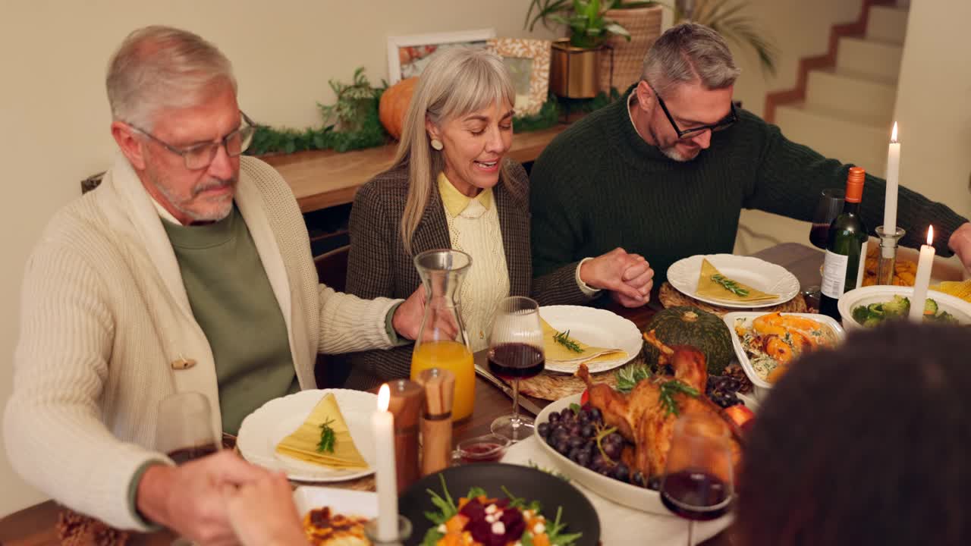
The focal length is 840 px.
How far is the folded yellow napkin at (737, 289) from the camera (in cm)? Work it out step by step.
Edges: (702, 259), (778, 297)
Physical size ≈ 20.8 cm
Apparent size = sqrt((778 - 702)^2 + (297 - 259)^2) = 85 px
Depth = focal length * physical size / apparent size = 840 * 20.8 / 85 = 205.6 cm
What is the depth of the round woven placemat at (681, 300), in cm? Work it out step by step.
Edges: (657, 295), (814, 308)
Physical size ≈ 37.6 cm
Apparent size = sqrt((814 - 657)^2 + (308 - 295)^2) = 158 px
Depth = focal length * physical size / apparent size = 840 * 37.6 / 158 = 199.9 cm
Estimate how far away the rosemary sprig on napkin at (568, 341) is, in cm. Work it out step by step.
Edges: (555, 332), (583, 351)
Physical size ≈ 7.1 cm
Apparent size = sqrt((583 - 555)^2 + (351 - 332)^2) = 34 px
Depth = focal length * physical size / apparent size = 840 * 7.1 / 34 = 175.4 cm
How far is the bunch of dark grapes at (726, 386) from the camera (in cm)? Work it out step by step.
Edges: (707, 386), (753, 386)
Physical size ≈ 8.1 cm
Apparent size = 753 - 707 = 46 px
Depth = focal length * physical size / apparent size = 840 * 8.1 / 46 = 147.9 cm
